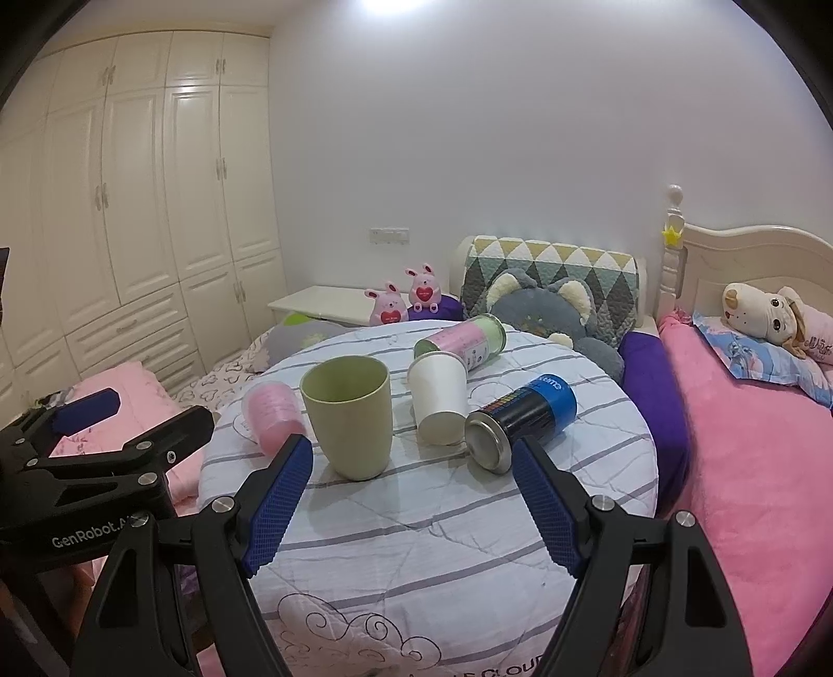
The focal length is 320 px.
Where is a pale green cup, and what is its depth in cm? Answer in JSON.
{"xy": [348, 422], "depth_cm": 24.3}
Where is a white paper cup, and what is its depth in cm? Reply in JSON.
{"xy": [435, 374], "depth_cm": 33.8}
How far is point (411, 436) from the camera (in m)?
0.338
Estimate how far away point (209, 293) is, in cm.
161.5
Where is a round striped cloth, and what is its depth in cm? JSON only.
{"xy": [423, 567], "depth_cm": 19.8}
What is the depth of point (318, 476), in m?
0.289
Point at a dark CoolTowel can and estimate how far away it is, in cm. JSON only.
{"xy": [539, 410], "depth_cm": 27.5}
